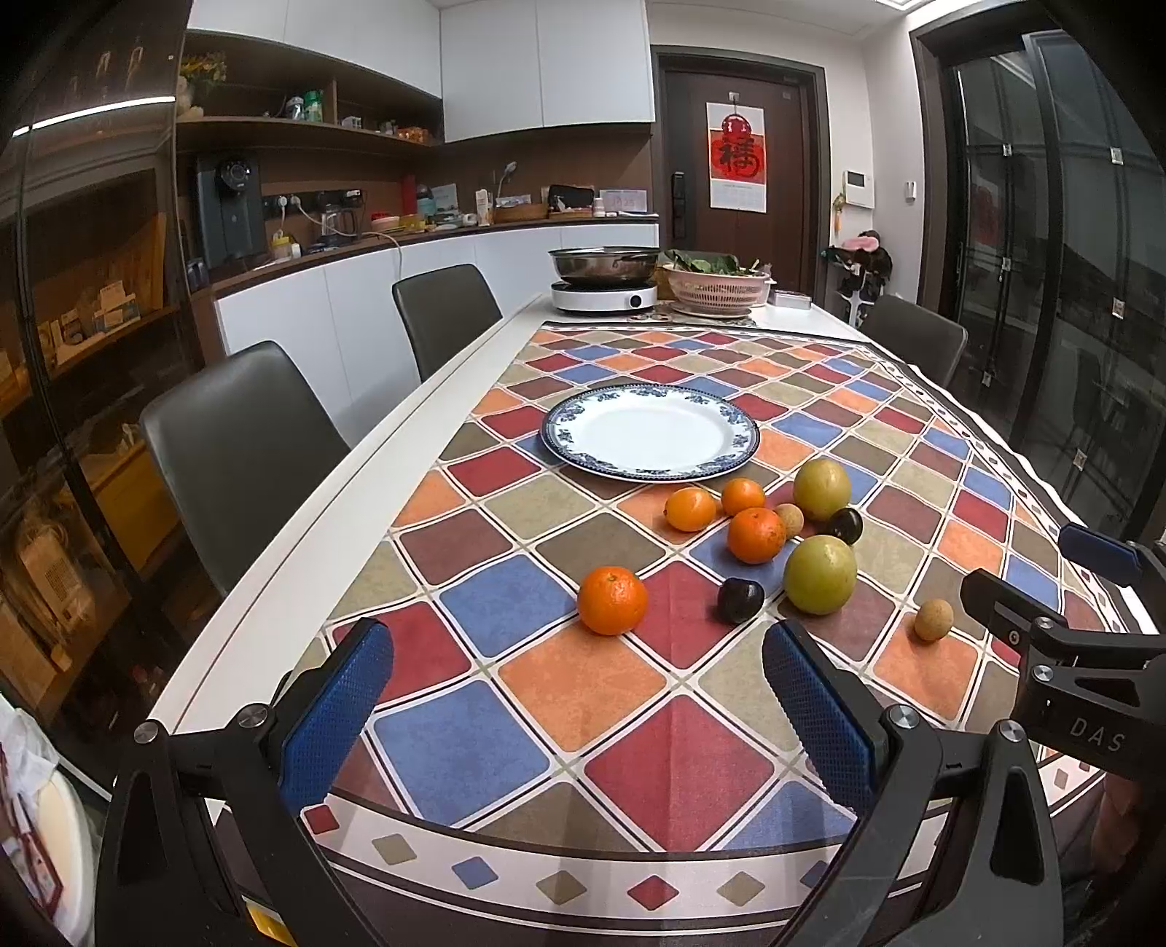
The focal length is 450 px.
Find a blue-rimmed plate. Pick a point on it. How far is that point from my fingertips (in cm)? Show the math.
Where the fingertips would meet: pixel (577, 612), depth ~ 13.1 cm
Blue-rimmed plate: pixel (629, 432), depth ~ 45.9 cm
Ahead = object depth - fingertip depth = 45.9 - 13.1 = 32.8 cm
Right of the fingertips ~ 5.3 cm
Down from the fingertips ~ -10.0 cm
Distance = sqrt(ahead**2 + right**2 + down**2) = sqrt(32.8**2 + 5.3**2 + (-10.0)**2) = 34.7 cm
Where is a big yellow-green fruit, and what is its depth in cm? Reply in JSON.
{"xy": [820, 570], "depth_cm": 23.5}
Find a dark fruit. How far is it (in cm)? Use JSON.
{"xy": [742, 596], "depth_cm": 24.5}
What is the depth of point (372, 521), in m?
0.356
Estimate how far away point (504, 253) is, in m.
1.959
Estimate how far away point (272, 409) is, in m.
0.707
